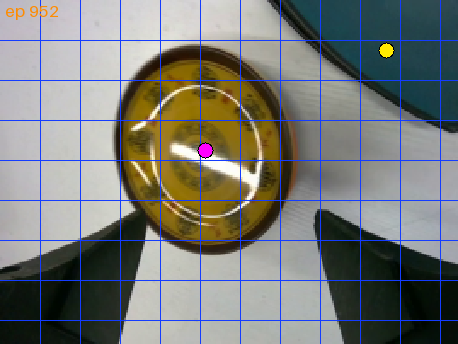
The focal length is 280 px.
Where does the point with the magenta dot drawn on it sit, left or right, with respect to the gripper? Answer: left
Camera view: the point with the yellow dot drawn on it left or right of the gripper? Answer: right
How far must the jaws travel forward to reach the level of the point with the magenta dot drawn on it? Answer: 7.2 cm
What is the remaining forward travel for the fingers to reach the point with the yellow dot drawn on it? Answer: 7.7 cm
